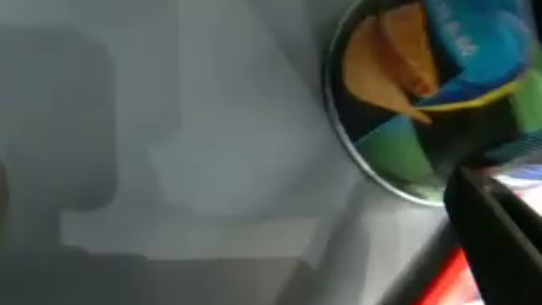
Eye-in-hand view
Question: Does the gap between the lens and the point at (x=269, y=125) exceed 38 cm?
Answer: No.

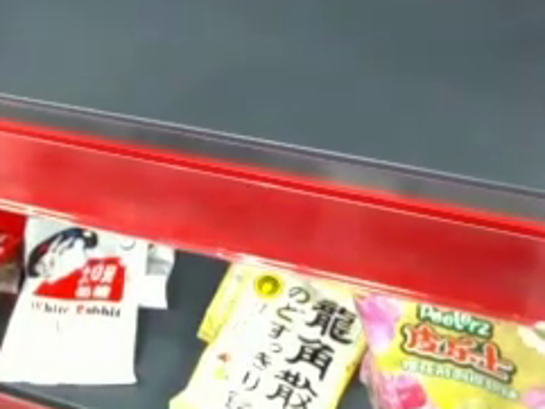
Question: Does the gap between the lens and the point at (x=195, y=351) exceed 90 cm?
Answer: No.

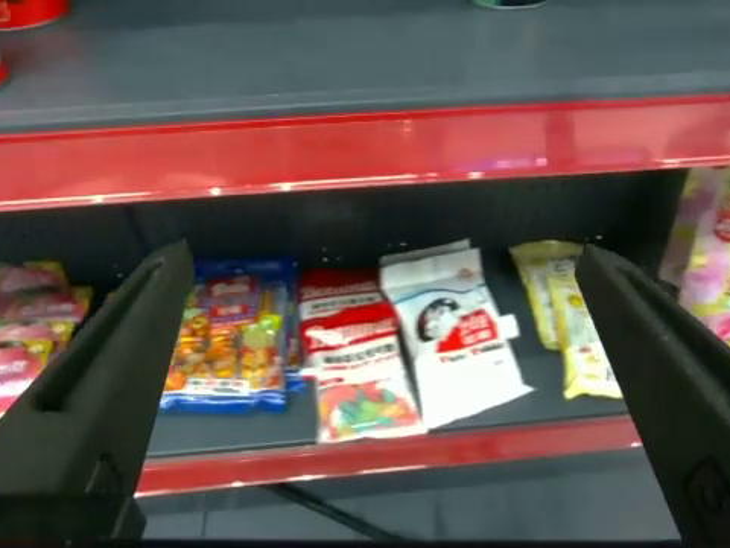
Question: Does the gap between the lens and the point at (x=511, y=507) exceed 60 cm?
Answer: Yes.

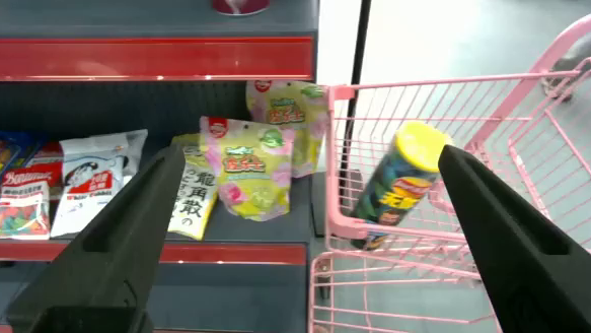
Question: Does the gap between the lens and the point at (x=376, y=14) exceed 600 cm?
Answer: No.

